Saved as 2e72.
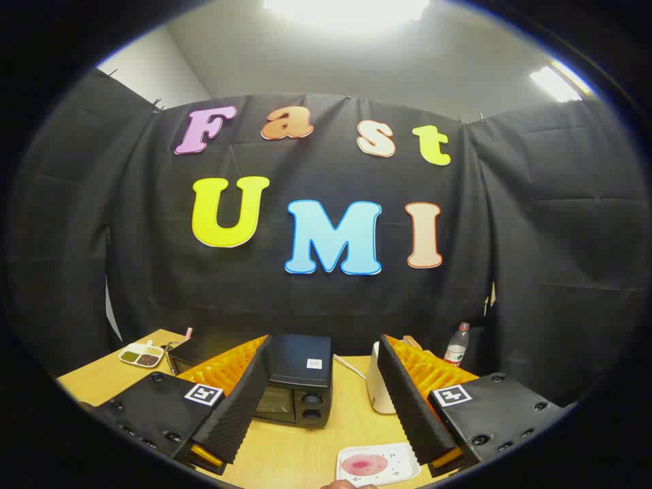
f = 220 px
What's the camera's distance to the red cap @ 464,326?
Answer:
19.7 inches
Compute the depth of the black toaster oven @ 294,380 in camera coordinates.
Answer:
12.1 inches
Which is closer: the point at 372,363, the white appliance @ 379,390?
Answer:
The white appliance @ 379,390
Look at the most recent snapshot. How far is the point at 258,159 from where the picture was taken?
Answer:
31.3 inches
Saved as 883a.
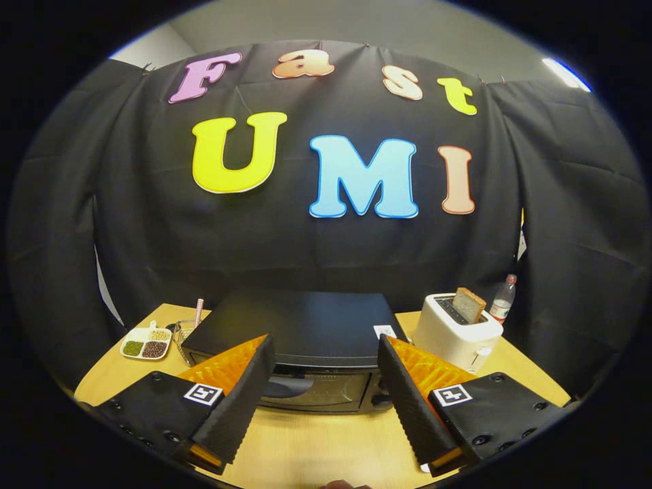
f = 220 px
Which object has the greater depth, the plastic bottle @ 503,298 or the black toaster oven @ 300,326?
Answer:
The plastic bottle
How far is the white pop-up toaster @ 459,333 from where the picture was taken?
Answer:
12.5 inches
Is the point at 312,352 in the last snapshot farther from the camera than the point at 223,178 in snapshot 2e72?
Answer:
No
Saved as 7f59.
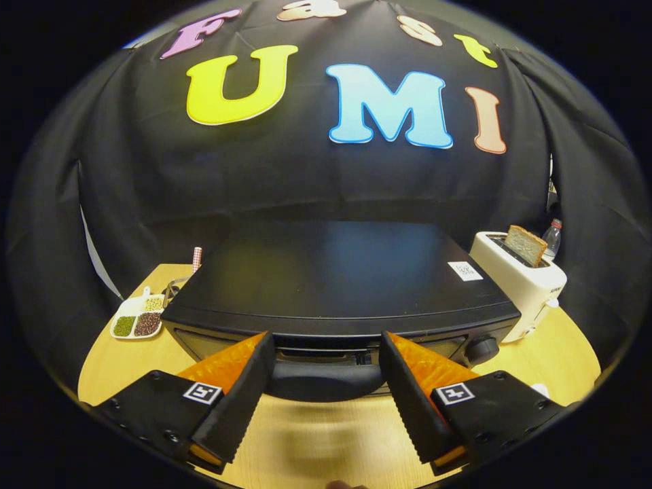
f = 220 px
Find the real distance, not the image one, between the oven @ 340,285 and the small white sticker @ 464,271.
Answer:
5.5 inches
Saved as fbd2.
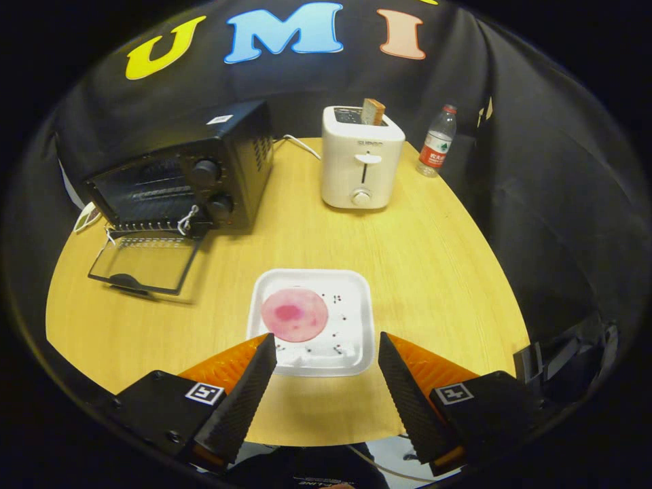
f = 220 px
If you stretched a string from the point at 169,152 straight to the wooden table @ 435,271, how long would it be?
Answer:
17.3 inches
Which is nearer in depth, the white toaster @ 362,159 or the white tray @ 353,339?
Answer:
The white tray
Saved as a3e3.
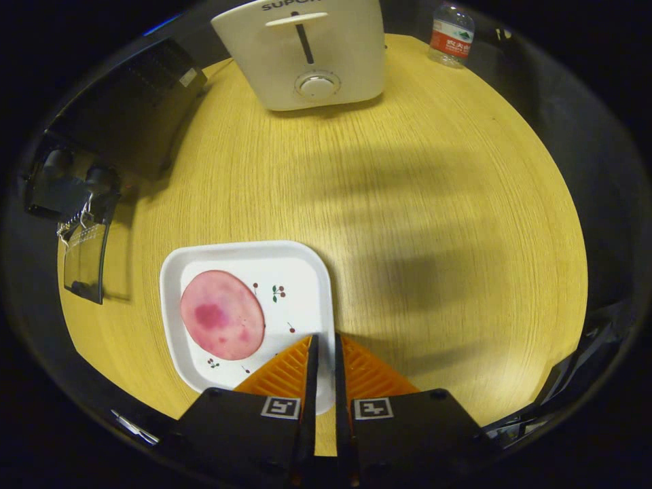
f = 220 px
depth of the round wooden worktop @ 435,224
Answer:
5.9 inches
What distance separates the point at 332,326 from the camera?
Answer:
5.5 inches
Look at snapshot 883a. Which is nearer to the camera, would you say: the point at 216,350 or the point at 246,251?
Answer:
The point at 216,350
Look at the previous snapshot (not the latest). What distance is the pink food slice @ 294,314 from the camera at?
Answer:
10.3 inches
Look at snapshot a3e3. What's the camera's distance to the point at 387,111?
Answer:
7.0 inches
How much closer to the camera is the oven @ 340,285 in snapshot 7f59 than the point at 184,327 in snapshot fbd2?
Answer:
1.9 inches
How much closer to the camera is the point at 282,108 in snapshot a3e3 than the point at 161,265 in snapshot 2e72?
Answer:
20.7 inches
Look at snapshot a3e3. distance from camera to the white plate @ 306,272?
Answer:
6.3 inches
